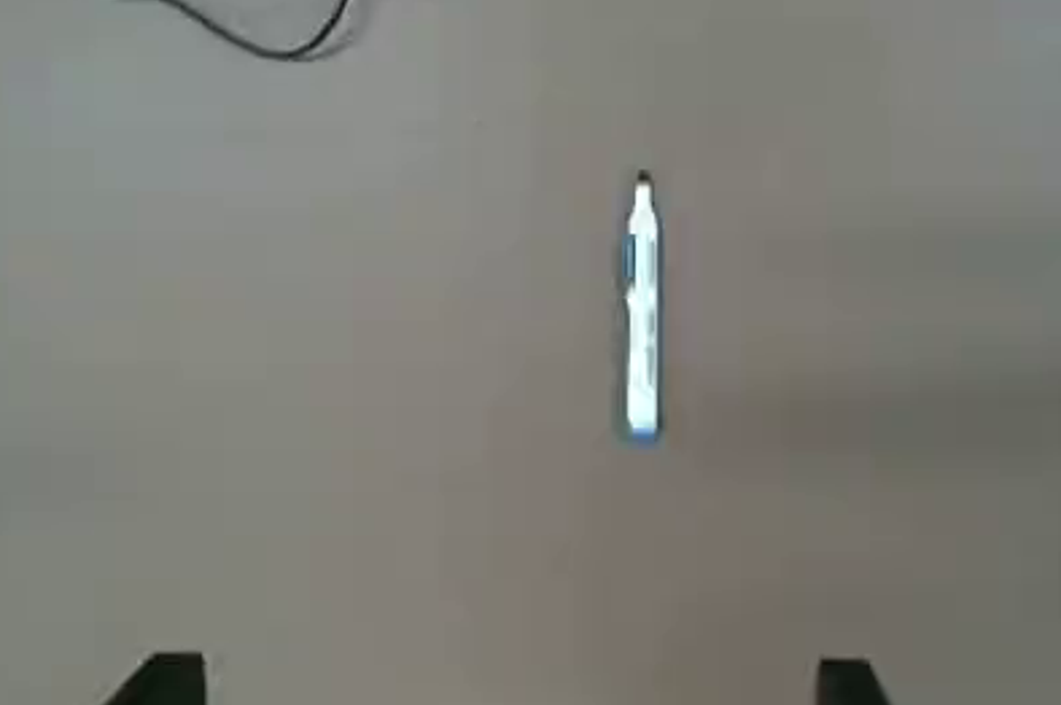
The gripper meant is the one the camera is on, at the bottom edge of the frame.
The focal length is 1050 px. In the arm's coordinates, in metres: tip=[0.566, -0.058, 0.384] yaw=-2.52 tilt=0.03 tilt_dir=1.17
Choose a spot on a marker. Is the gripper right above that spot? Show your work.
Marker: pixel (636, 321)
Where the gripper would land: (591, 324)
Offset right in the picture ≈ 0.024 m
Offset up in the picture ≈ 0.003 m
Picture right, in the arm's axes = (cos(yaw), sin(yaw)) = (cos(-2.52), sin(-2.52)) = (-0.813, -0.582)
Picture up, in the arm's axes = (-sin(yaw), cos(yaw)) = (0.582, -0.813)
Move = offset right · picture right + offset up · picture up = 0.024 · (-0.813, -0.582) + 0.003 · (0.582, -0.813) = (-0.018, -0.016) m
Goal = tip + move = (0.566, -0.058) + (-0.018, -0.016) = (0.548, -0.074) m
Distance to move = √((-0.018)² + (-0.016)²) = 0.024 m
Lined up (within 0.02 m)? 0.024 ≥ 0.02, so no
